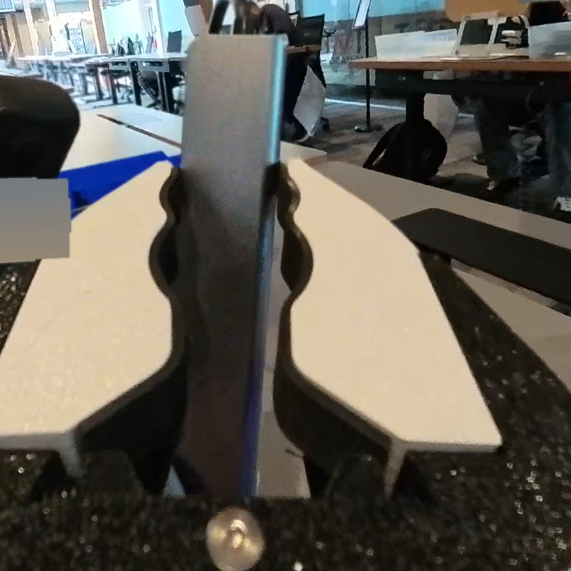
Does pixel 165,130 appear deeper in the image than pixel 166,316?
yep
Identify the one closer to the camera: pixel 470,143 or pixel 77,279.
pixel 77,279
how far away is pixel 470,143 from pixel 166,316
~3.858 metres
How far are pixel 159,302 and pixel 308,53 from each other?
~3.730 metres
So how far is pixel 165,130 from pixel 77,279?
~1.202 metres
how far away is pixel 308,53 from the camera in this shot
~3.378 metres
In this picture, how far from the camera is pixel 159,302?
~0.082 metres
